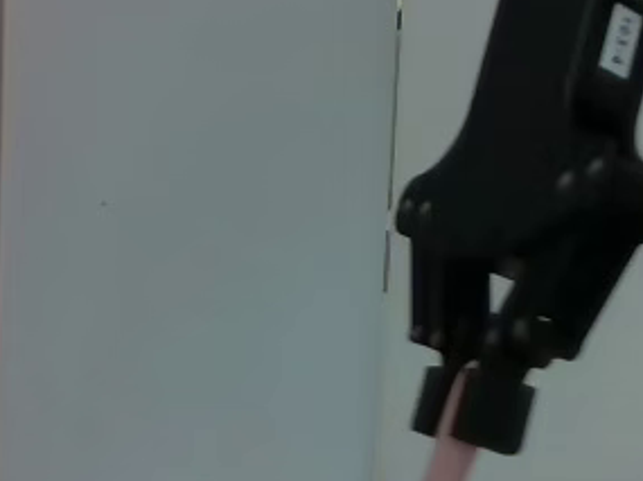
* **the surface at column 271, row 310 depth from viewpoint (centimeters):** 85
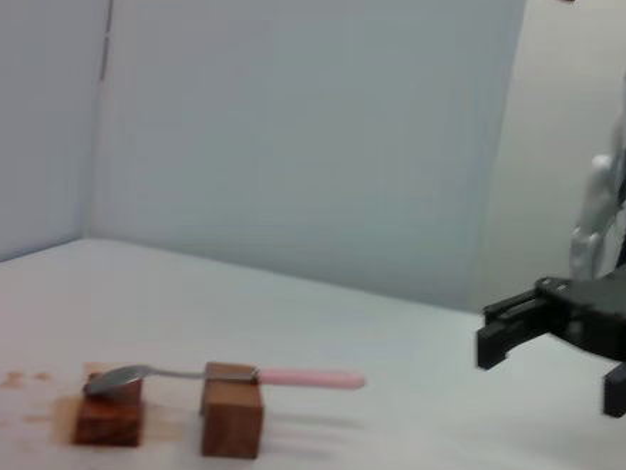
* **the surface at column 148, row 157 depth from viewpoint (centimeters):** 90
